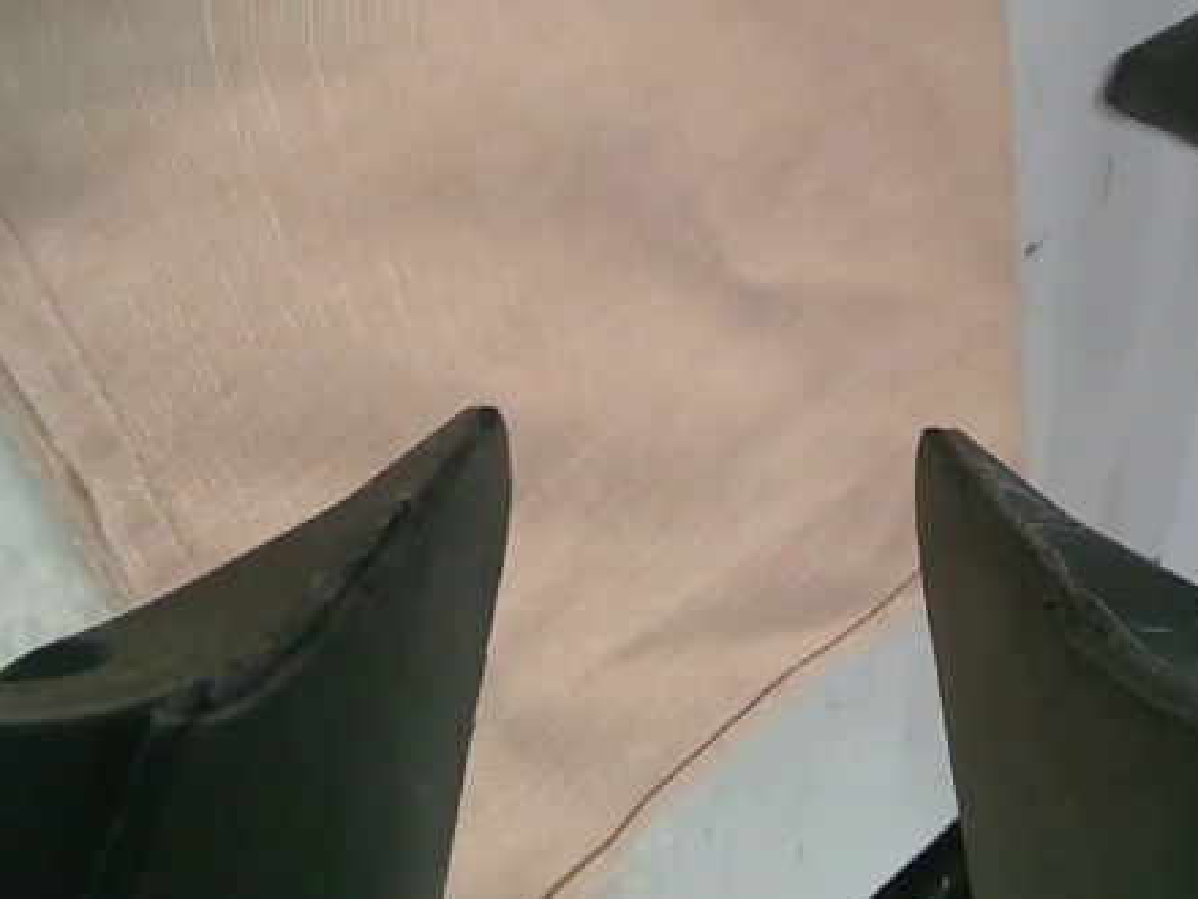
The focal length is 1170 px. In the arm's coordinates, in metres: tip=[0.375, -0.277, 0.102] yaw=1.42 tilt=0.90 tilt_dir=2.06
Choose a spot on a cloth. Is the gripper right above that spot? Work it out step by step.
Cloth: at (502, 121)
Where the gripper would land: (364, 281)
Gap right in the image ≈ 0.031 m
Gap up in the image ≈ 0.024 m
Image right, in the arm's axes = (cos(yaw), sin(yaw)) = (cos(1.42), sin(1.42)) = (0.150, 0.989)
Image up, in the arm's axes = (-sin(yaw), cos(yaw)) = (-0.989, 0.150)
Move = gap right · image right + gap up · image up = 0.031 · (0.150, 0.989) + 0.024 · (-0.989, 0.150) = (-0.019, 0.034) m
Target = tip + move = (0.375, -0.277) + (-0.019, 0.034) = (0.356, -0.243) m
Length of the move = √((-0.019)² + 0.034²) = 0.039 m
Lined up (within 0.02 m)? 0.039 ≥ 0.02, so no
